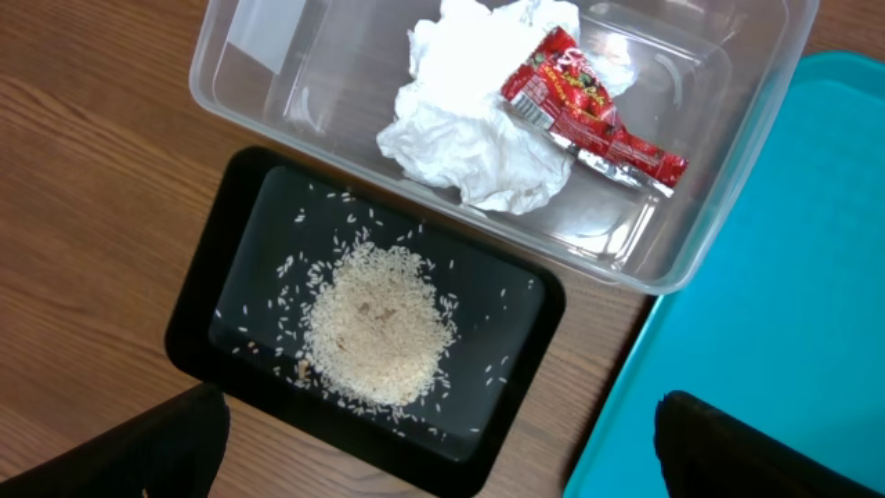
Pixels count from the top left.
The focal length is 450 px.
Distance, please: fingertips to the red wrapper seen at (x=555, y=90). Use centimeters.
The fingertips are 27.3 cm from the red wrapper seen at (x=555, y=90).
